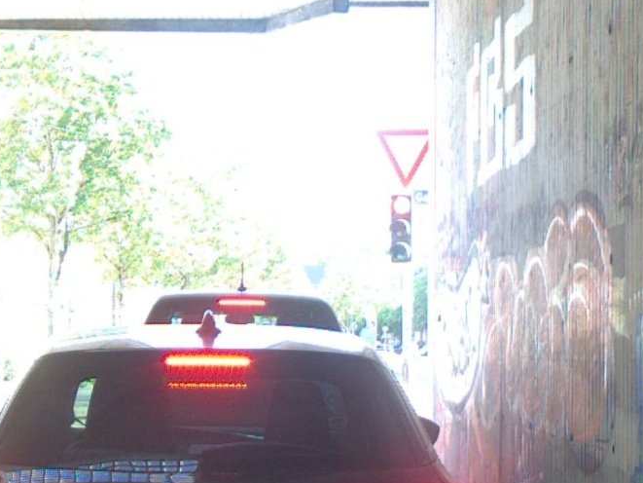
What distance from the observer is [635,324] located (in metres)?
8.40

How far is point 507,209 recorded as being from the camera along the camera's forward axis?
475 inches

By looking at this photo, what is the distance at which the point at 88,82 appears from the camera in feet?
180

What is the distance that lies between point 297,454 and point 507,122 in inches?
315

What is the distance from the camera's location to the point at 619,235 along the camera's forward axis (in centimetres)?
875

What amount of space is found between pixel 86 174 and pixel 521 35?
46.7 m

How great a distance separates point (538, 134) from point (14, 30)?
8.42 m

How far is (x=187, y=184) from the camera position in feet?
257

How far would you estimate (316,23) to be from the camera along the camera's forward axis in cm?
1706

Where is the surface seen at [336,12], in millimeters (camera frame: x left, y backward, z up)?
(-149, -16692, 2288)

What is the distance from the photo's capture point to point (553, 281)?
34.3 ft

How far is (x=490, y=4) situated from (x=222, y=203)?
212 feet

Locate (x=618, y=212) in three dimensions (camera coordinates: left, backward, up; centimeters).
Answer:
(-164, -878, 15)

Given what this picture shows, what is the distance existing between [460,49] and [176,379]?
10.2 metres

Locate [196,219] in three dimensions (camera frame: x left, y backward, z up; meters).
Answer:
(5.53, -69.00, 0.90)

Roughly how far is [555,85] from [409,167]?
938 centimetres

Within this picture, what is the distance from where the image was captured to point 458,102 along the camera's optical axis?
1462cm

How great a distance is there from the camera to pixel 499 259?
12.3 m
